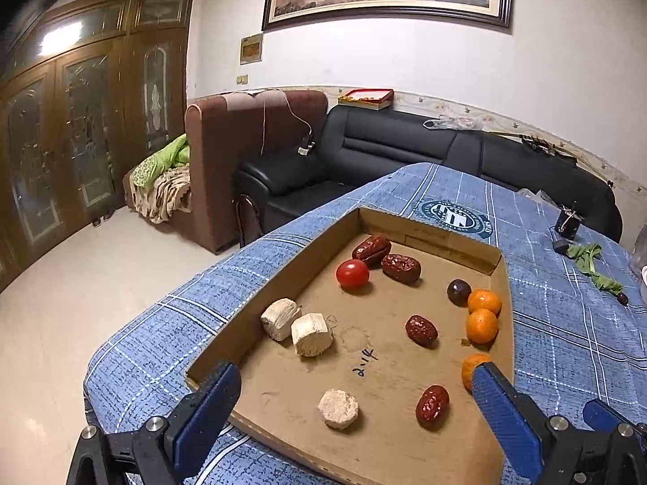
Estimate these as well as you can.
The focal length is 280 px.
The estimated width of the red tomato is 3 centimetres.
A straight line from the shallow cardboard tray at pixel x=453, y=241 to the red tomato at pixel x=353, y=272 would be 15 centimetres long.
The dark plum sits 28 centimetres from the camera.
